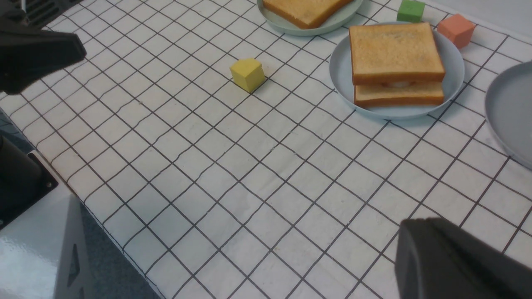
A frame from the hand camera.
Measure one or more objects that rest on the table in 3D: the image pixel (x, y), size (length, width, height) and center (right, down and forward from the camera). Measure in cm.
1. yellow block: [248, 74], [3.8, 3.7, 3.4], [-2.8, -11.3, 58.1] cm

